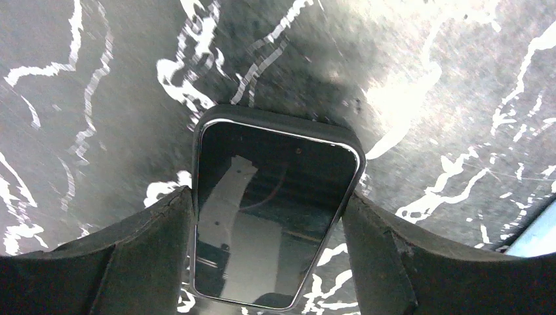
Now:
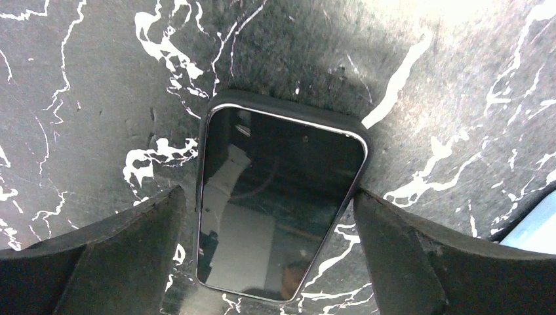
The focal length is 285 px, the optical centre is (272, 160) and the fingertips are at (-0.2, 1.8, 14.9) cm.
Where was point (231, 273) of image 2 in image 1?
[242, 284]
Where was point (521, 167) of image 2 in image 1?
[527, 178]
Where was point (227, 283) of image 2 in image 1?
[238, 293]
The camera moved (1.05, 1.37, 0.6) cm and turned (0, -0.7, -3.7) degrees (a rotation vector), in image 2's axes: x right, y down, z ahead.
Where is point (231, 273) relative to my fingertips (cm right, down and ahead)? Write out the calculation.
In image 1: (242, 284)
Lens distortion: small
With the camera's turn undone = (242, 284) rotated by (0, 0.7, 3.7) degrees = (238, 282)
Parallax in y = 282 - 273 = 9 px, too small to triangulate
Depth: about 19.2 cm
Right of the camera = (x - centre x) * depth / focal length = (231 - 272) * 19.2 / 285 = -2.8 cm
Down from the camera = (y - centre y) * depth / focal length = (273 - 160) * 19.2 / 285 = 7.6 cm
Offset = (right, down, depth) - fingertips = (-2.8, 7.6, 19.2) - (-0.2, 1.8, 14.9) = (-2.6, 5.8, 4.3) cm
Between the fingers? no
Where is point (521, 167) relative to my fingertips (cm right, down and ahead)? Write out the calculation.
In image 1: (527, 178)
Lens distortion: small
With the camera's turn undone = (527, 178) rotated by (0, 0.7, 3.7) degrees = (532, 195)
Parallax in y = 195 - 167 = 28 px
Pixels from centre = 195 - 160 = 35 px
Depth = (focal length * move down - pixels from centre * move ahead) / parallax = (285 * 1.37 - 35 * 0.6) / 28 = (390.45 - 21) / 28 = 369.45 / 28 = 13.2 cm
Right of the camera: about 11.7 cm
Down from the camera: about 0.3 cm
Offset = (right, down, depth) - fingertips = (11.7, 0.3, 13.2) - (-0.2, 1.8, 14.9) = (11.9, -1.5, -1.7) cm
Between the fingers? no
